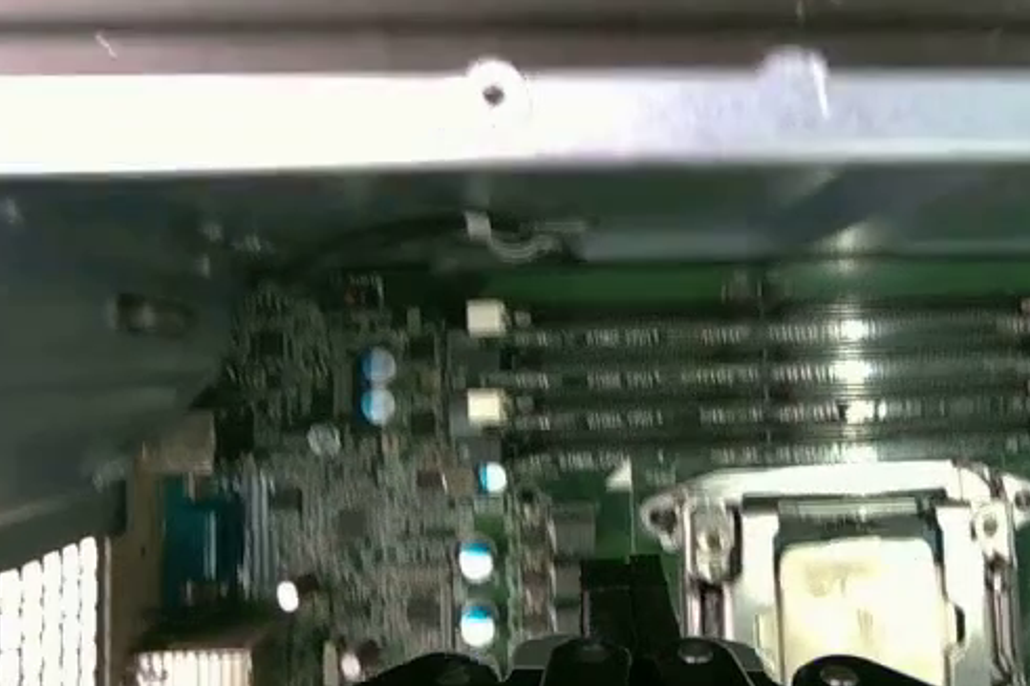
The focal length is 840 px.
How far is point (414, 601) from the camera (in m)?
0.200
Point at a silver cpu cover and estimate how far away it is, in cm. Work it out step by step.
Position in the image: (880, 561)
Opposite edges: (684, 593), (1014, 593)
Size in pixels = 1014 − 684 = 330 px
Real size ≈ 8.2 cm
Depth = focal length × real size ÷ size in pixels = 840 × 8.2 ÷ 330 = 20.9 cm
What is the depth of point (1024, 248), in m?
0.214
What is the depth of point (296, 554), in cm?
20.0
